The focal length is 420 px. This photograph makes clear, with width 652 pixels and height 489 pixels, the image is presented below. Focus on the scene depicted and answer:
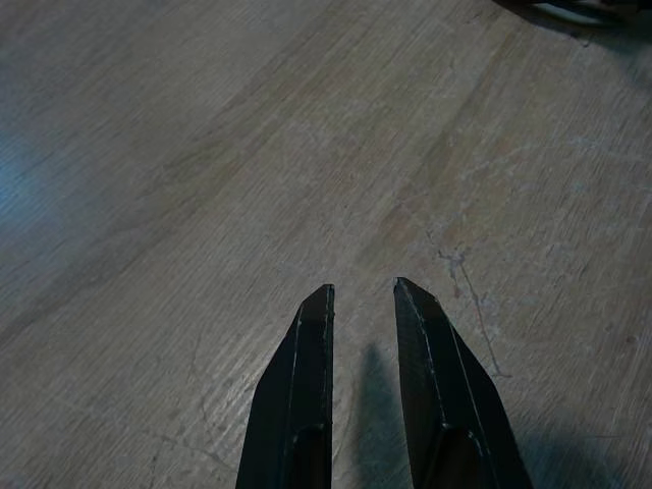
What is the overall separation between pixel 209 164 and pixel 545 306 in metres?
0.150

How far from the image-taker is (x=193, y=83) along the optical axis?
0.213 meters

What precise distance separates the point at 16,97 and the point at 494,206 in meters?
0.248

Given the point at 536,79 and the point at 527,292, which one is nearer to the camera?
the point at 527,292

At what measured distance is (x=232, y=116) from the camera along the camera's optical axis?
0.200m

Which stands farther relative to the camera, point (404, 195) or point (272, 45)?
point (272, 45)

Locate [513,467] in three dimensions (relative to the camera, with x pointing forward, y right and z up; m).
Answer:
(0.060, 0.027, -0.032)

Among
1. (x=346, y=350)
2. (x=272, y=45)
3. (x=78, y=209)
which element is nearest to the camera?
(x=346, y=350)

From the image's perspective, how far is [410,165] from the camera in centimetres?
18.1

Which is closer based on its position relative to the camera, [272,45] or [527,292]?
[527,292]

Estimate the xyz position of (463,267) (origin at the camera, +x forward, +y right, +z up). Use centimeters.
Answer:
(15.9, 5.1, -0.8)

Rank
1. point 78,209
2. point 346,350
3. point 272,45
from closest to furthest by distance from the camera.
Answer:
point 346,350
point 78,209
point 272,45

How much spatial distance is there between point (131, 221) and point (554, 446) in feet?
0.580

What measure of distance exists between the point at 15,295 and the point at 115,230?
1.73 inches

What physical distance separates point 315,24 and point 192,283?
160mm

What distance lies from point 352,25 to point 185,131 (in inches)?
4.29

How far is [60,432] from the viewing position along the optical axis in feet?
0.448

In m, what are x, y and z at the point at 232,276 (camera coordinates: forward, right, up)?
(0.160, -0.037, -0.012)

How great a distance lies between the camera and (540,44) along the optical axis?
21.3 centimetres

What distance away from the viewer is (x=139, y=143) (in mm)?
196

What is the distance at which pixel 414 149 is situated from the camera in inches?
7.30

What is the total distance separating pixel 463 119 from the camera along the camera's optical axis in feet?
0.632

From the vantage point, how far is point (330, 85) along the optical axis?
0.677 ft
